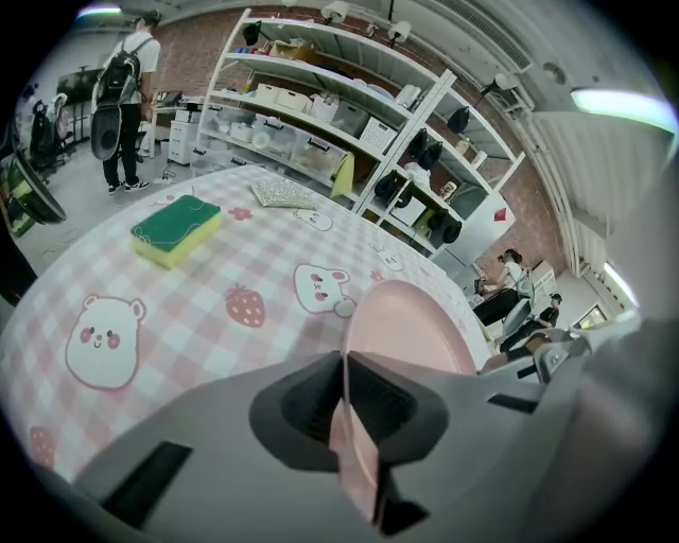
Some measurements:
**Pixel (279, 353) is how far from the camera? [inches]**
Close to 4.7 inches.

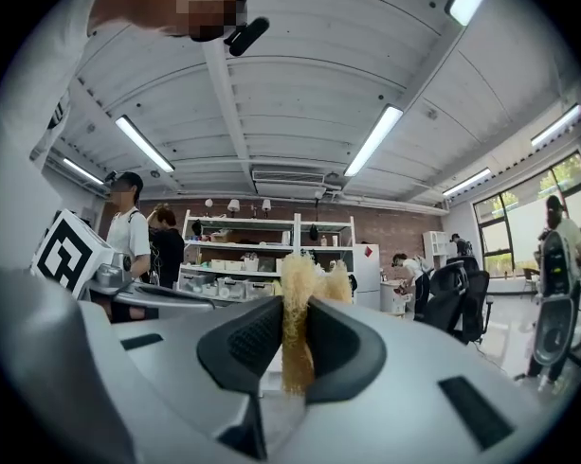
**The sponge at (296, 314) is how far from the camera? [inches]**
Close to 3.5 inches.

